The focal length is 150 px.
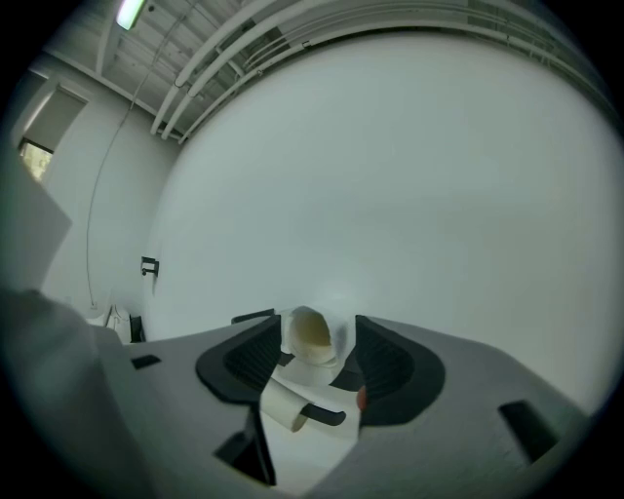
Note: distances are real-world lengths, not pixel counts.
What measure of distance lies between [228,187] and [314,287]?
40.6cm

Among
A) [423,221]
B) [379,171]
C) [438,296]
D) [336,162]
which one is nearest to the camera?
[438,296]

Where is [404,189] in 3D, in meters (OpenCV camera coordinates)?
(0.141, -0.087, 0.196)

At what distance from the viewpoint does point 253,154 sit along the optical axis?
0.389 metres

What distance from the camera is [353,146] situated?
0.813ft

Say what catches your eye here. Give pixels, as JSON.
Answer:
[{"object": "toilet paper roll", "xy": [312, 336]}]

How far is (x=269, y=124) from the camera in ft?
1.327

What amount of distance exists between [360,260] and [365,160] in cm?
17.8

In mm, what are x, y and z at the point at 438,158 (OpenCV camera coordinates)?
(209, -146, 177)

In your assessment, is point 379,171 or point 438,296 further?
point 379,171

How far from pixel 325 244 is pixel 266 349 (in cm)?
17.2

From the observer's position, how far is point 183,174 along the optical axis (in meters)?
0.809

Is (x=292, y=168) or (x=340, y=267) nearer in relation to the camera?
(x=340, y=267)

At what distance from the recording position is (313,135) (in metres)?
0.299

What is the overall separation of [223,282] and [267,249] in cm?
15.8

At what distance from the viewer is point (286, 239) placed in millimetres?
267

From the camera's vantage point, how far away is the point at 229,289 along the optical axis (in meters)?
0.308

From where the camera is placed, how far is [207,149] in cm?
67.4
